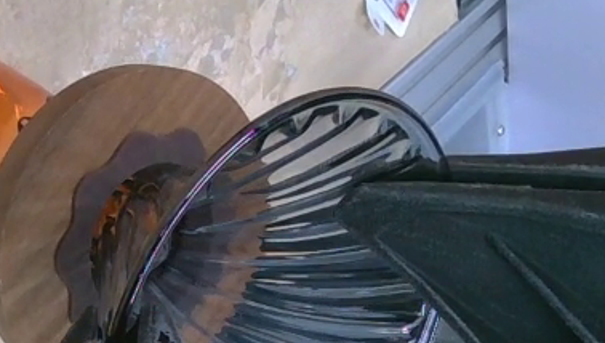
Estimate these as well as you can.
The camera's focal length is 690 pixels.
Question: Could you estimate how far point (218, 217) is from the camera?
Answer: 6.8in.

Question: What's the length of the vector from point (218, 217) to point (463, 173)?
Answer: 2.4in.

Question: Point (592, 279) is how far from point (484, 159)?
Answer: 1.5in.

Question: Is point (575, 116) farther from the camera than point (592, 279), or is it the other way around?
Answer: Point (575, 116).

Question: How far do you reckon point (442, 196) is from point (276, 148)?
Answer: 1.7in.

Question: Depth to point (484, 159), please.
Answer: 7.4in.

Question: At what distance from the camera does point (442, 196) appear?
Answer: 6.9in.

